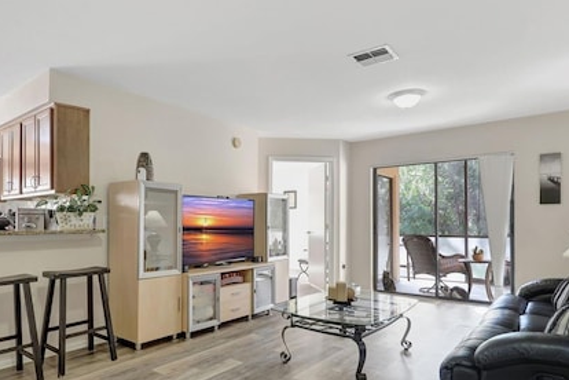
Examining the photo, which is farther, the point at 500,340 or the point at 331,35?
the point at 331,35

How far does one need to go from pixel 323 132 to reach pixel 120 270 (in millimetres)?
3824

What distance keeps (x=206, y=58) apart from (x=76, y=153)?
151 centimetres

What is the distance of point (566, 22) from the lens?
3.04 m

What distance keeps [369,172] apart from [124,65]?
15.1ft

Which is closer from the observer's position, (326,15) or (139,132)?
(326,15)

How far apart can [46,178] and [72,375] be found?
1.77 meters

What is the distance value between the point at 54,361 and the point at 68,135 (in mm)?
2022

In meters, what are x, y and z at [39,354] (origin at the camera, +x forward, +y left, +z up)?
(2.70, 1.85, -1.23)

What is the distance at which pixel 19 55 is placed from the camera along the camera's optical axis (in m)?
3.07

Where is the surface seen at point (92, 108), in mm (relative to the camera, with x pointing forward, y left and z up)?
(3716, 1884, 799)

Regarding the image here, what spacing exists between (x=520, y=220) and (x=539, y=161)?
31.1 inches

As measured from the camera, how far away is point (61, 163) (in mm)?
3423

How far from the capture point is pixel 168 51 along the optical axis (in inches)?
125

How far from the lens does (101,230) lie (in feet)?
11.4

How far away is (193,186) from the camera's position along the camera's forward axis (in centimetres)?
482

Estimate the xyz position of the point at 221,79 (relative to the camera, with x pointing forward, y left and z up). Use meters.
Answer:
(3.82, 0.62, 1.05)

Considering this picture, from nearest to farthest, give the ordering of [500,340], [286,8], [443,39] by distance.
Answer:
1. [500,340]
2. [286,8]
3. [443,39]

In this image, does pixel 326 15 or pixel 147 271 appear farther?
pixel 147 271

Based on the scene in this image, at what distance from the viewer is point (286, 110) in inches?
198

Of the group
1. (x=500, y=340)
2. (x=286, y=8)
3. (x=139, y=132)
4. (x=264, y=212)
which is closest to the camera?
(x=500, y=340)

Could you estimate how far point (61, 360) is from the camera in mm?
2832

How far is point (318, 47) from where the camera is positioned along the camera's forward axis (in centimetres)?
324
